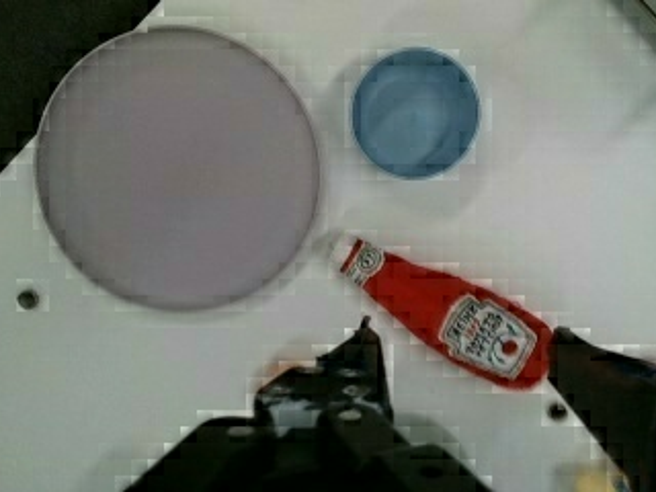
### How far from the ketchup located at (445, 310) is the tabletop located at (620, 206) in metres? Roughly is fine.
0.19m

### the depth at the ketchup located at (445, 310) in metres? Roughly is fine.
0.53m

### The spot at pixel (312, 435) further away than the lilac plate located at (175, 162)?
No

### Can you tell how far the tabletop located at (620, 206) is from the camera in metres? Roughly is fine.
0.57m

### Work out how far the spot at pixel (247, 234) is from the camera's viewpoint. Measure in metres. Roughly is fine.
0.55m

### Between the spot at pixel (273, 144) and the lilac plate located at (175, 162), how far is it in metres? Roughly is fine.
0.09m

